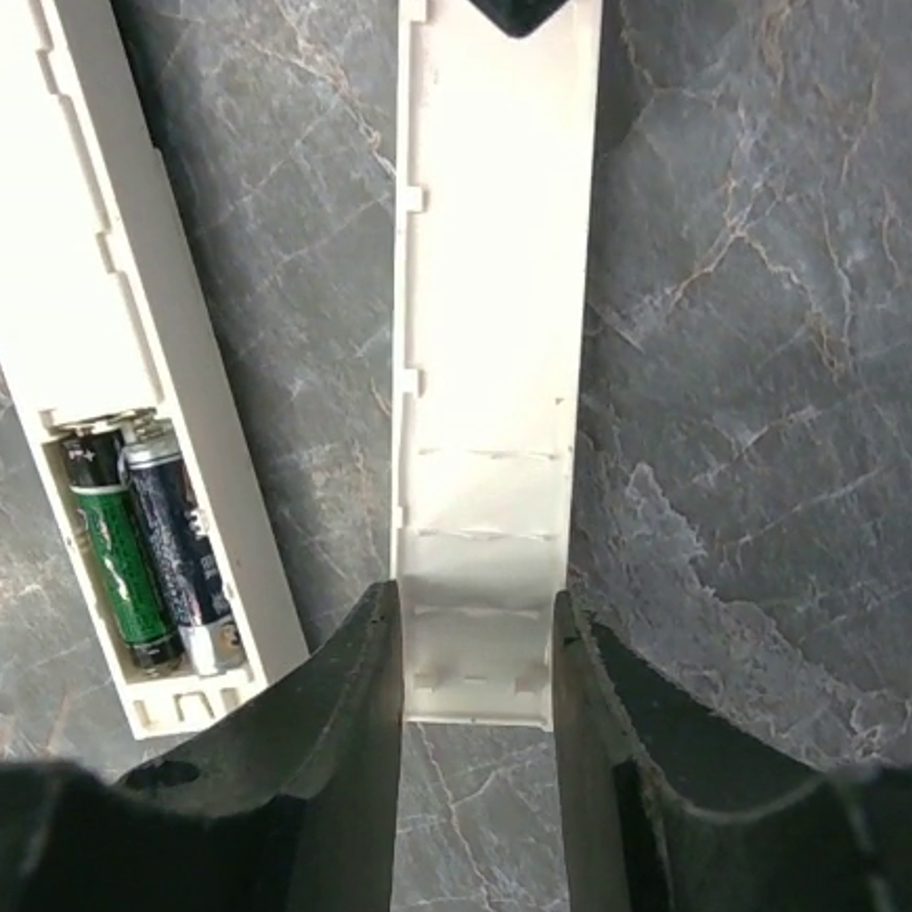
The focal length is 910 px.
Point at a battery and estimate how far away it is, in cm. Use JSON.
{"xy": [91, 447], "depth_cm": 14.9}
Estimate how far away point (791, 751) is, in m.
0.171
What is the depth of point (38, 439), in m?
0.150
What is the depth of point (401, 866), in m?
0.192
